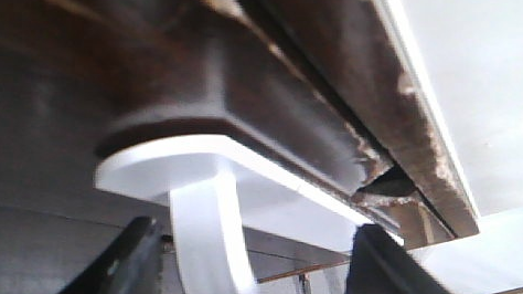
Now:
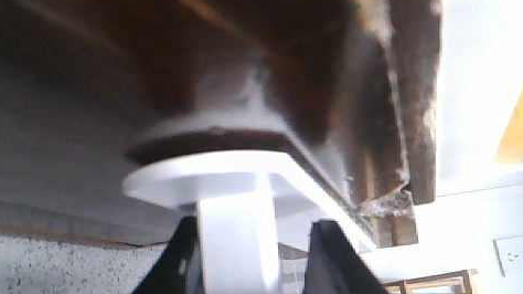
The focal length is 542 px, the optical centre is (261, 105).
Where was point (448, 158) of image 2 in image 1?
[482, 193]
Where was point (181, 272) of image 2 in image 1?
on the gripper
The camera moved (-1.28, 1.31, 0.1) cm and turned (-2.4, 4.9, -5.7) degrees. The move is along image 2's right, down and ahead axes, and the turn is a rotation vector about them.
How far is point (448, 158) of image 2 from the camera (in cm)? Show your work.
Same point in image 1: (482, 193)
Lens distortion: small
Corrected for the turn = (482, 193) rotated by (2.4, -4.9, 5.7) degrees = (420, 186)
Disparity in x = 420 - 448 = -28 px
Pixels from centre = 420 - 261 = 159 px
Depth = (focal length × move right - pixels from centre × move ahead) / disparity = (542 × (-1.28) - 159 × 0.1) / (-28) = (-693.76 - 15.9) / (-28) = -709.66 / (-28) = 25.3 cm
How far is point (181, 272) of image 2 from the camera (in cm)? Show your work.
Same point in image 1: it moves with the camera, so can't triangulate
Depth ≈ 8.8 cm
